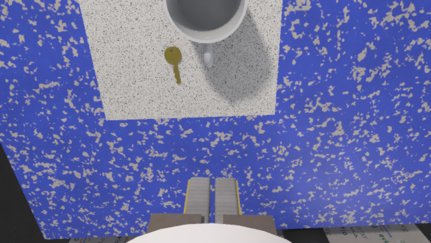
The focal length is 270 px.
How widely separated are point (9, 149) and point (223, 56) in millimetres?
395

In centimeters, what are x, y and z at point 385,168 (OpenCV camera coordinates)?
(30.5, 8.4, 48.8)

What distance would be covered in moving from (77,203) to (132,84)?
27.2 cm

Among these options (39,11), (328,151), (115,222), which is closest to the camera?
(39,11)

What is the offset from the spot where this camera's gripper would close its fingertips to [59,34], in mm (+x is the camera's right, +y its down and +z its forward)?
(-218, -154, 253)

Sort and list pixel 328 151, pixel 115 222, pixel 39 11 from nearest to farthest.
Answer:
pixel 39 11 → pixel 328 151 → pixel 115 222

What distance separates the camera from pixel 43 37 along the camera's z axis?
1.258 ft

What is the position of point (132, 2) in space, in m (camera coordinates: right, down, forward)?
(-0.111, -0.159, 0.364)

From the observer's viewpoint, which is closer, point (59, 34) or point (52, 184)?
point (59, 34)

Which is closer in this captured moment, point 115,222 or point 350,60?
point 350,60

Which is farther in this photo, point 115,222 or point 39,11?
point 115,222

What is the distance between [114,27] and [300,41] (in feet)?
0.859

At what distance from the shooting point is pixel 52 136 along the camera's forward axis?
1.485 ft

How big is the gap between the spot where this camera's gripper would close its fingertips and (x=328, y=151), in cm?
39.6

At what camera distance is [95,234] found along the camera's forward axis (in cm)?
55.4

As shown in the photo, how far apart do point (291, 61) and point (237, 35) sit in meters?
0.088

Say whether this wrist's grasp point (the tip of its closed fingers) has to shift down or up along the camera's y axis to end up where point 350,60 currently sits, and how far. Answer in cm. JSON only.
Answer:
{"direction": "up", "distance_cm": 12.2}

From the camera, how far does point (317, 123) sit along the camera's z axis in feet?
1.465

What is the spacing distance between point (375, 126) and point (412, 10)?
178 mm

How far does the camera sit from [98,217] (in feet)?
1.748

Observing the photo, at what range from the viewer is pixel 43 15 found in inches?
14.61

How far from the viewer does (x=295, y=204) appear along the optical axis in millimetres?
523

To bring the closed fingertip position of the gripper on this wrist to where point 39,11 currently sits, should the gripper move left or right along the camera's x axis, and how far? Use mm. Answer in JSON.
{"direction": "left", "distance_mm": 238}

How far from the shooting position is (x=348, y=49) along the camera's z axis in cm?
39.5

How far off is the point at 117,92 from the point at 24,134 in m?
0.182

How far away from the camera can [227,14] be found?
36.8 cm

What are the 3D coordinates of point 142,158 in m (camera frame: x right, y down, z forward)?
(-0.127, 0.065, 0.474)
